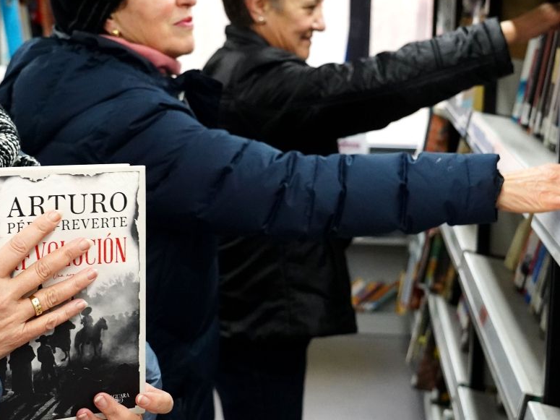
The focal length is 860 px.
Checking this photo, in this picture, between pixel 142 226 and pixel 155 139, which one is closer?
pixel 142 226

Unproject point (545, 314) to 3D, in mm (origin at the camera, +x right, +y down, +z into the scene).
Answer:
(621, 245, 2086)

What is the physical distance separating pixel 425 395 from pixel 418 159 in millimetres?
2677

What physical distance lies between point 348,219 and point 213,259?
1.29 ft

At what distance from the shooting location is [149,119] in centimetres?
160

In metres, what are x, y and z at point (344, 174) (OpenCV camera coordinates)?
(0.12, -0.06, 1.58)

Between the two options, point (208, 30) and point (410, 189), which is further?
point (208, 30)

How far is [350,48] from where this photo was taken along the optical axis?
529cm

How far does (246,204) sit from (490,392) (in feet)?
4.88

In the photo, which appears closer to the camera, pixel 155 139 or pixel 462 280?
pixel 155 139

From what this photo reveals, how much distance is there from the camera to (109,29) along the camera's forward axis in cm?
186

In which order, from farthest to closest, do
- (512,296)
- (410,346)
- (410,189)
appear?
(410,346), (512,296), (410,189)

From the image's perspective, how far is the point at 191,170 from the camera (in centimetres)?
158

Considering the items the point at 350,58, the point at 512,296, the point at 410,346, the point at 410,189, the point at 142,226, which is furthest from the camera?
the point at 350,58

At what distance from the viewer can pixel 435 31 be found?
4.57 m

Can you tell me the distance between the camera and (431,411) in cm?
371

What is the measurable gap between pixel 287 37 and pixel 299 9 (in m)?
0.09

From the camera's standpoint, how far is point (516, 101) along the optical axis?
264cm

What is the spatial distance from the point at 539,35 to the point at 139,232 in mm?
1549

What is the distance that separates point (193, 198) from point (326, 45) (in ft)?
12.9

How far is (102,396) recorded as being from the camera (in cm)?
112

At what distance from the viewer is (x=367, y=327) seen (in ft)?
16.9

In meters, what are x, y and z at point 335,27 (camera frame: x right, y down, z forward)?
(0.34, -1.13, 5.36)
